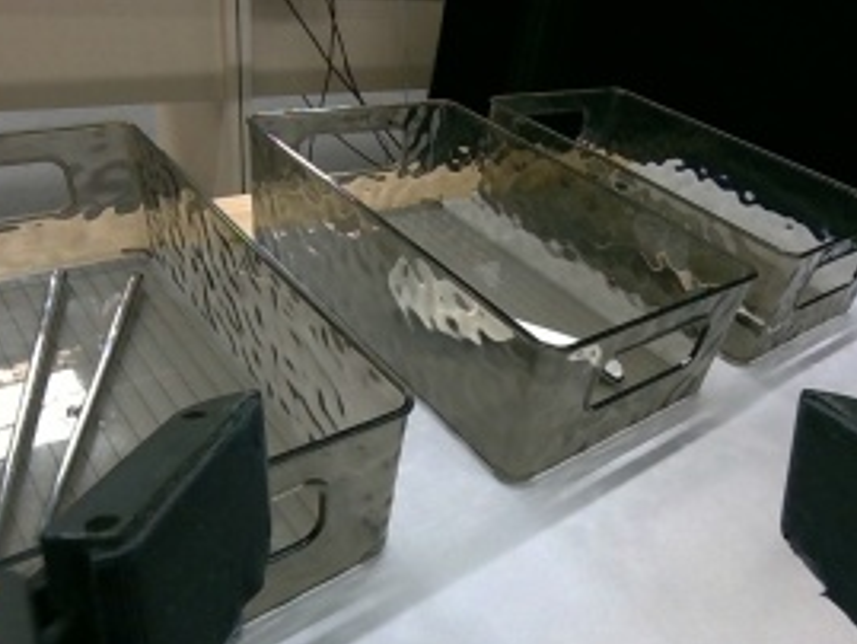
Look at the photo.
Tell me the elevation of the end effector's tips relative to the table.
14.7 cm
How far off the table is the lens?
21.9 cm
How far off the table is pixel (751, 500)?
0.0 cm
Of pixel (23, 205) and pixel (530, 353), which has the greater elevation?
pixel (530, 353)
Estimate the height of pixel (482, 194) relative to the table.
3.4 cm
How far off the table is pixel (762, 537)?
0.0 cm
